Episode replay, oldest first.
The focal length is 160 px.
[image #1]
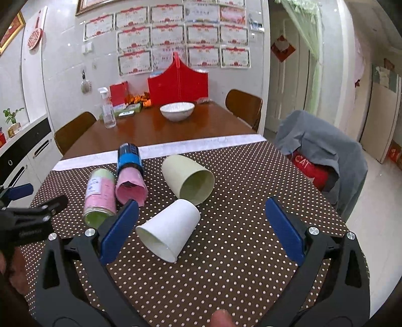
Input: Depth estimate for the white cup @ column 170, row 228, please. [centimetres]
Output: 18.6
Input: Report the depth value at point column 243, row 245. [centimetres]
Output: 21.6
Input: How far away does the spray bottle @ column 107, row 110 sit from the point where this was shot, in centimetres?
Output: 67.0
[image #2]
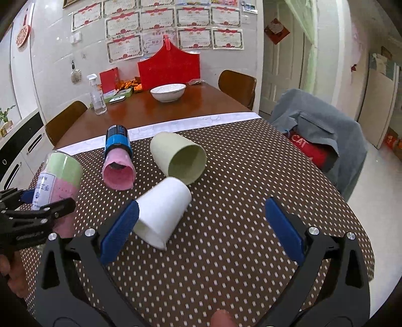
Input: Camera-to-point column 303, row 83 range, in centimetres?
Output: 155.6
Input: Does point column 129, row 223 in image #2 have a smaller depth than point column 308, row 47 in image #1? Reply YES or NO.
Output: YES
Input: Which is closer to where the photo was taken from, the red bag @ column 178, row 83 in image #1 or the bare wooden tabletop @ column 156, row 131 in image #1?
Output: bare wooden tabletop
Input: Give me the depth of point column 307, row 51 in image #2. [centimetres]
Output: 126.3
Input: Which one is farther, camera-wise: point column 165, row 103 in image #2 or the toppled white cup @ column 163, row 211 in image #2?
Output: point column 165, row 103 in image #2
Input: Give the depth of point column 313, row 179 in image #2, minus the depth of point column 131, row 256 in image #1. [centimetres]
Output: 6.8
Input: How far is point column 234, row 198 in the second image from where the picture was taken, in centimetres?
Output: 25.0
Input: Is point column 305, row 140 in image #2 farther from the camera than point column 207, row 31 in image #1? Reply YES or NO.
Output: NO
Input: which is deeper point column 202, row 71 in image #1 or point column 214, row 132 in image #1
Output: point column 202, row 71 in image #1
